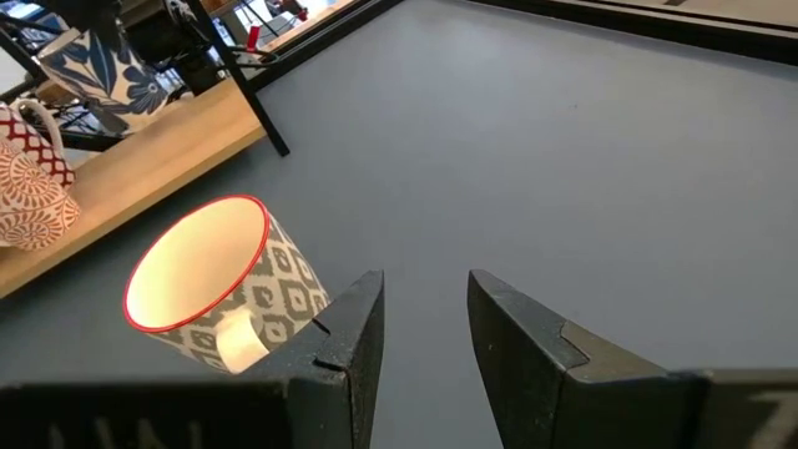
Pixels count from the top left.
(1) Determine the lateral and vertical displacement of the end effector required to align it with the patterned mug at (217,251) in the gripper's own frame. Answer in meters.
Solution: Move 0.111 m left and 0.035 m down.
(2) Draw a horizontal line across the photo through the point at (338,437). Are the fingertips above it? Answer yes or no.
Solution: Yes.
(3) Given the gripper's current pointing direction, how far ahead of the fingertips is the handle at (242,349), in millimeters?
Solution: Estimated 50 mm.
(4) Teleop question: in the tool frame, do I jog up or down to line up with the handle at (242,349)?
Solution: Move the gripper down.
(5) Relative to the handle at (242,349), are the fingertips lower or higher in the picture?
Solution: In the picture, the fingertips appear higher than the handle at (242,349).
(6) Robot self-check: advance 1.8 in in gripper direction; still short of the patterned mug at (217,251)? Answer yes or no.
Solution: yes
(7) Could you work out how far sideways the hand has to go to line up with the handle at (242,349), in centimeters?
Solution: 7.9 cm left, more or less.
